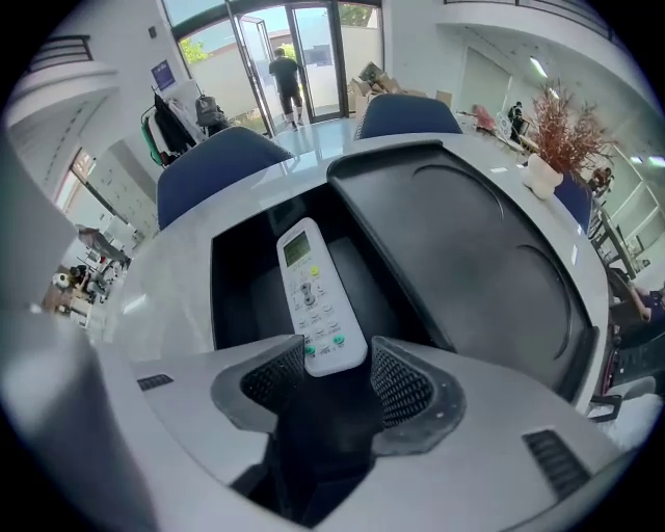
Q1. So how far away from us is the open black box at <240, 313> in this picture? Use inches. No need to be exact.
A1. 5

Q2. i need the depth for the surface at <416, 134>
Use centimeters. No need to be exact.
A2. 33

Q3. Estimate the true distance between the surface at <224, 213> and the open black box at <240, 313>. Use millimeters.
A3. 202

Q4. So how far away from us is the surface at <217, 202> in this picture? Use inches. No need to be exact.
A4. 10

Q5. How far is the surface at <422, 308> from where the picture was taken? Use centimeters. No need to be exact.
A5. 7

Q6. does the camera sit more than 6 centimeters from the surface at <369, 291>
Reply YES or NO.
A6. YES

